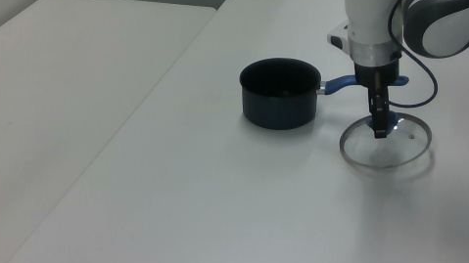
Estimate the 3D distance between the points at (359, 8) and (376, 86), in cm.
16.5
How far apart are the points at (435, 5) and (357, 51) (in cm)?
17.6
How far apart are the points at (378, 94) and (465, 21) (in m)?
0.239
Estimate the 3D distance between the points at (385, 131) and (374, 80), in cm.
12.7
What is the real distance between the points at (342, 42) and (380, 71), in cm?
8.2
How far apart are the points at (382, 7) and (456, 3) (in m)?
0.120
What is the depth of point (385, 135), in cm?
111.5
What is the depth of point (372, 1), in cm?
90.7
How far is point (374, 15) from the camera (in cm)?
92.3
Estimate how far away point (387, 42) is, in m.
0.960
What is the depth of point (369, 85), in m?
1.036
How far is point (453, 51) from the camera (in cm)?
85.9
